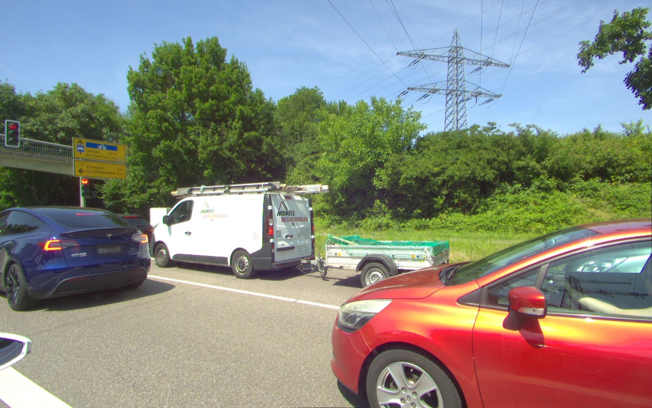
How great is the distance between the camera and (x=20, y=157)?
27694mm

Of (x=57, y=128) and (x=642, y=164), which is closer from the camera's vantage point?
(x=642, y=164)

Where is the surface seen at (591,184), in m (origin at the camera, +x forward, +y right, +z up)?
(17.07, 13.58, 1.24)

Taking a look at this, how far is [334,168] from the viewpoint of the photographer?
21.2 m

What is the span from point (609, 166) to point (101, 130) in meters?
42.5

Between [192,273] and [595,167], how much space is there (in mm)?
19674

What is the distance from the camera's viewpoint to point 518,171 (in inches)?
721

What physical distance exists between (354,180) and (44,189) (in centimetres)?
3351

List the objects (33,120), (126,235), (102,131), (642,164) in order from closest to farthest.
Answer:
1. (126,235)
2. (642,164)
3. (33,120)
4. (102,131)

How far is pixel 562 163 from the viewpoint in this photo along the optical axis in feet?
55.1

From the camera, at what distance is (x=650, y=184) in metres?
16.0

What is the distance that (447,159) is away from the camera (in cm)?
1850

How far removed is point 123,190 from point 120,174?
7865 mm

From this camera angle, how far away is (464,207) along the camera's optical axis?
17.9 meters

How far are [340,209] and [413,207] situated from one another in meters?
5.71

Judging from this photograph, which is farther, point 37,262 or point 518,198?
point 518,198

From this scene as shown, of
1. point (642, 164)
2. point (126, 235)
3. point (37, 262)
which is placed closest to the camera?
point (37, 262)

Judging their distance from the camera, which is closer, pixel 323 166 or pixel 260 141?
pixel 323 166

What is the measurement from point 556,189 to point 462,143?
212 inches

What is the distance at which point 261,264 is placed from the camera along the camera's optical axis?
24.0ft

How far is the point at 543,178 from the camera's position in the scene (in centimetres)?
1704

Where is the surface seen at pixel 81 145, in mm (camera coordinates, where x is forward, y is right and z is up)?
(20759, -15243, 3903)

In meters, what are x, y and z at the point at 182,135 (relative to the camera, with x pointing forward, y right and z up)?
(23.22, -10.05, 4.99)
